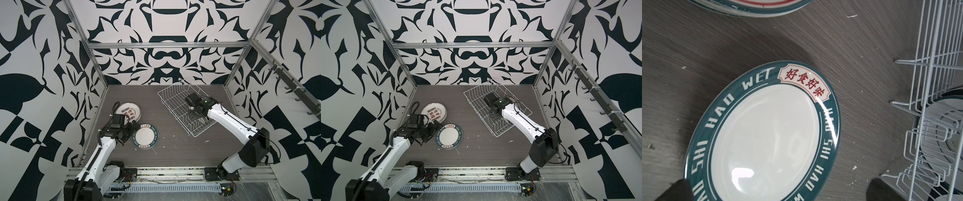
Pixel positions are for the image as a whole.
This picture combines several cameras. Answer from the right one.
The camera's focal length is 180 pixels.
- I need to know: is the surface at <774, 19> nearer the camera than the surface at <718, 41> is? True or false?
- false
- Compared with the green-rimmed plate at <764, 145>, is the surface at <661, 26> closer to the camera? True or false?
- true
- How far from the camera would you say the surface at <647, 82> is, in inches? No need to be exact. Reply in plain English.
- Its depth is about 5 in.
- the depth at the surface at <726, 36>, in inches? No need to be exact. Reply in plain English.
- Its depth is about 6 in.
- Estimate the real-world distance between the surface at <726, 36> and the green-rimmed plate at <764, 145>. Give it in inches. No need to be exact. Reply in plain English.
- That's roughly 4 in.
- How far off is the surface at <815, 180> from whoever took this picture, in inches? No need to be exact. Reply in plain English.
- 9 in.
